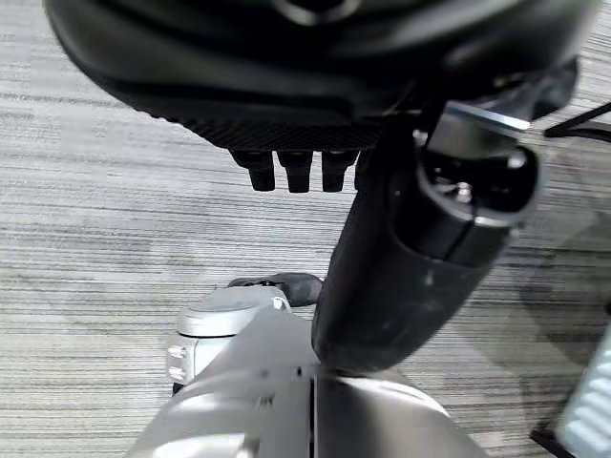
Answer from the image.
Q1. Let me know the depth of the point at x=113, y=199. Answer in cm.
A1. It's 53.9 cm away.

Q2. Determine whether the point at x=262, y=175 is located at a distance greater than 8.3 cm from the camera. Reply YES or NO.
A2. YES

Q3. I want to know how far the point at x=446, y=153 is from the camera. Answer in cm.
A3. About 5.2 cm.

